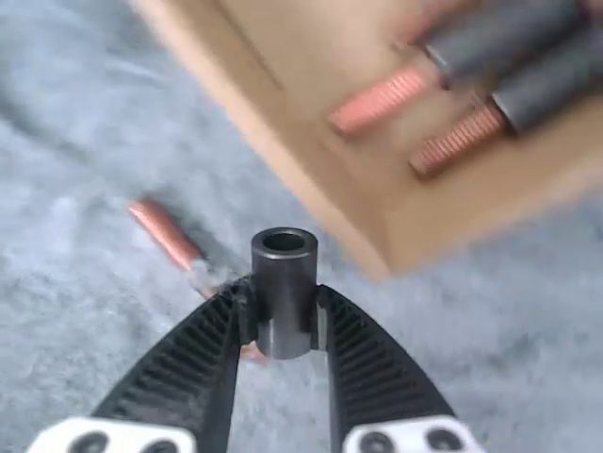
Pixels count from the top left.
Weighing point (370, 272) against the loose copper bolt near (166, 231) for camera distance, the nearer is point (370, 272).
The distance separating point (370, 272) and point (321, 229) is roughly 4.0 cm.
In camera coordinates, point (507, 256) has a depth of 15.0 cm.
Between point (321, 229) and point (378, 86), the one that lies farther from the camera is point (321, 229).
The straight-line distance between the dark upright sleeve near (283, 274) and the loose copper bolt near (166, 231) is 5.3 cm.
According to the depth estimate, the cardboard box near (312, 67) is 12.7 cm from the camera.
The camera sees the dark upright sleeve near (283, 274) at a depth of 11.3 cm.
